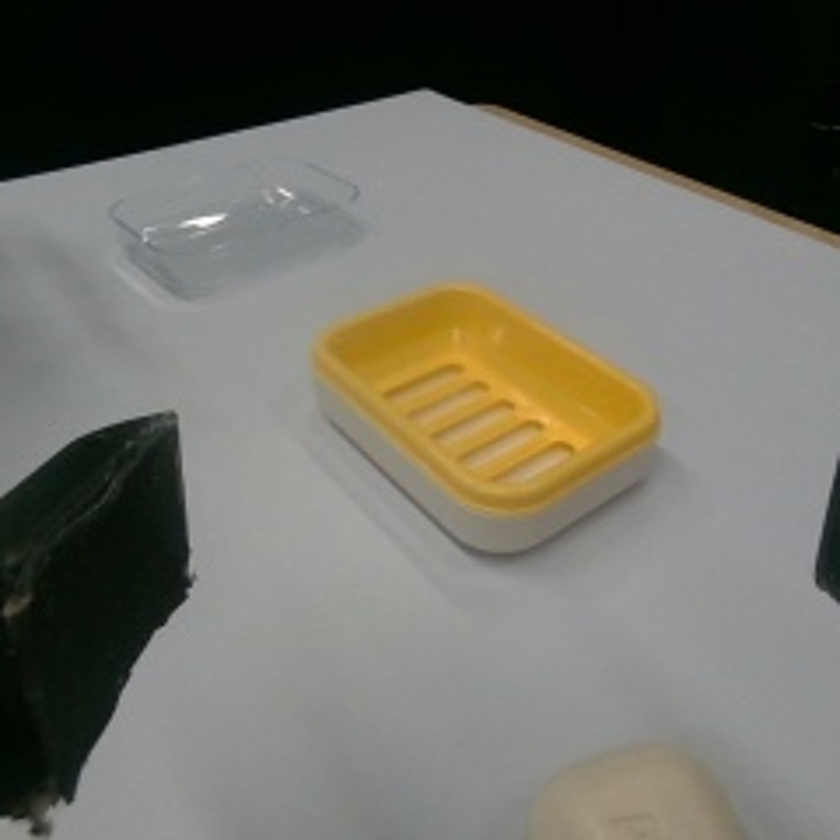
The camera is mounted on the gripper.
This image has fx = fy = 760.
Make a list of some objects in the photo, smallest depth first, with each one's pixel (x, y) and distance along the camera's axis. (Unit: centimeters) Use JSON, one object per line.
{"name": "yellow soap dish", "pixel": [495, 421], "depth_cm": 31.9}
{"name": "clear plastic tray", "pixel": [204, 236], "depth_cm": 48.0}

